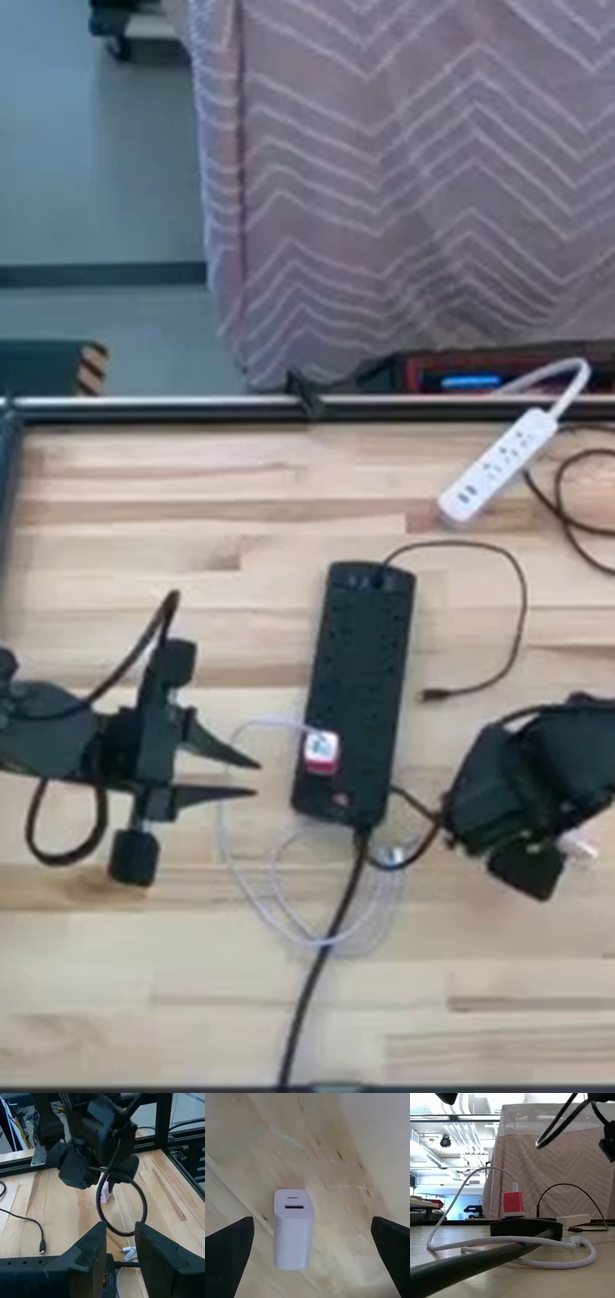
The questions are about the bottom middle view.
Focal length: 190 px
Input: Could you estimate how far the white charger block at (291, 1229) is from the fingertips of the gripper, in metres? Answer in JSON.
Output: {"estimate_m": 0.02}
